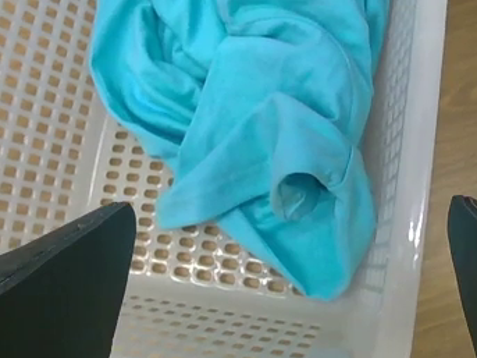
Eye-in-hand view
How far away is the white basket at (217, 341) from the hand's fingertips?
approx 16.0 centimetres
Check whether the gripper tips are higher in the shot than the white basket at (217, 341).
Yes.
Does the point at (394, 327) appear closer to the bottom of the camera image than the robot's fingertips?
Yes.
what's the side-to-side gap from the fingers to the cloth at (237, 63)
I'd say 3.8 centimetres left.
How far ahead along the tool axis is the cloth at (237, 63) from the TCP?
17.3 centimetres in the pointing direction.
